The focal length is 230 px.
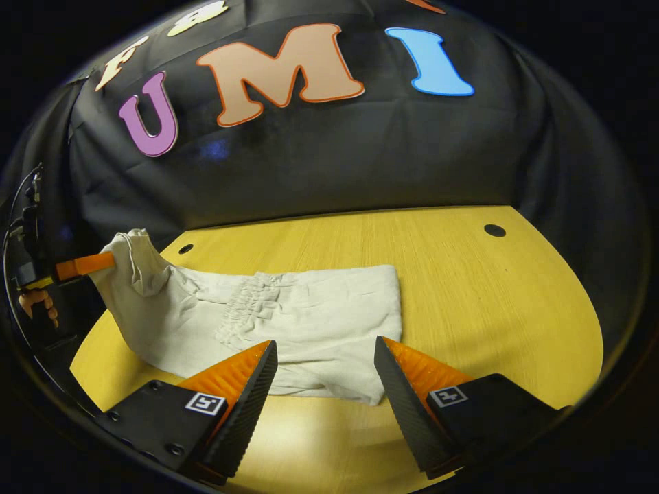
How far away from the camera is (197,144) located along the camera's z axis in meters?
0.46

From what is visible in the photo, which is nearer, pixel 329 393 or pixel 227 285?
pixel 329 393

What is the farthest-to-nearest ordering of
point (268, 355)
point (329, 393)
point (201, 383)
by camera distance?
point (329, 393), point (268, 355), point (201, 383)

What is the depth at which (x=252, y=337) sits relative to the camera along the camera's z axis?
27.0cm

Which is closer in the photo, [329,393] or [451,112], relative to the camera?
[329,393]

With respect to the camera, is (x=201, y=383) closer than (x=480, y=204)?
Yes

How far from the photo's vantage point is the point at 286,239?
1.798ft

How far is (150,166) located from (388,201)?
73.9 cm

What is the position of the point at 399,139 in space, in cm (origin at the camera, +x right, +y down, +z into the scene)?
(17.7, -30.3, 46.8)

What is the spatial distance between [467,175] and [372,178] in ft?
0.91

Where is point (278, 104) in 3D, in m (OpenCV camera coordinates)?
(-0.118, -0.394, 0.419)

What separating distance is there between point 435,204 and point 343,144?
321 mm

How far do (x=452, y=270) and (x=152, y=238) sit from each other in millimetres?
964

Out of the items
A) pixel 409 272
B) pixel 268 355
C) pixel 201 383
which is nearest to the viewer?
pixel 201 383

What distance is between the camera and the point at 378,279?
323 mm

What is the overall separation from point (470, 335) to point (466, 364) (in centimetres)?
4.9

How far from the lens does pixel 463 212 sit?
1.740ft

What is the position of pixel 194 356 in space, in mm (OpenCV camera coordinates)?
(-215, 199, 263)

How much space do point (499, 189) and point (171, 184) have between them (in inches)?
39.68

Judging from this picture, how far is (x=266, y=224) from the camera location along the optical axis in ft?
2.13

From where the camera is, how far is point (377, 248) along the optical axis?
454 millimetres

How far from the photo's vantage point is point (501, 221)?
46.0 centimetres

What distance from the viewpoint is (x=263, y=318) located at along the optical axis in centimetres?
30.4
